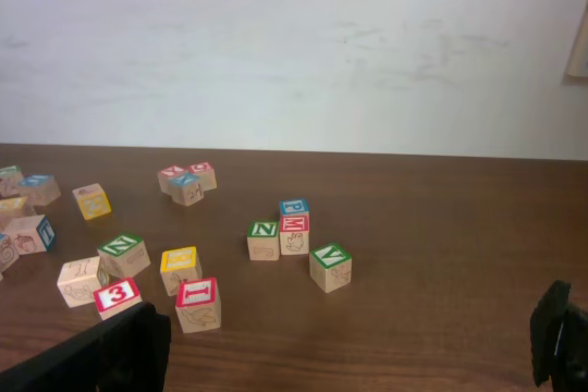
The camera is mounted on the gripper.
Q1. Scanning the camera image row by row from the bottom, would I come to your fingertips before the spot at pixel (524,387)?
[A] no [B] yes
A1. [A]

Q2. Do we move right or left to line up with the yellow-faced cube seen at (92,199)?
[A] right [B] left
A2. [B]

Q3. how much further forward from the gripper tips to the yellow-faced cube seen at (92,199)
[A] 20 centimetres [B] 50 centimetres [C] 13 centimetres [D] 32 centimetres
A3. [D]

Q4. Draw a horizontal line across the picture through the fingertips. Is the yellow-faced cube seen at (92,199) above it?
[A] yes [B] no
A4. [A]

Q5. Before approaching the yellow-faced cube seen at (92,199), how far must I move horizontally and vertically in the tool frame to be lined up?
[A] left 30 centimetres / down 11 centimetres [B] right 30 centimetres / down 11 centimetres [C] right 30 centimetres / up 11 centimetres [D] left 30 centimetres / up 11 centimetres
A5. [A]

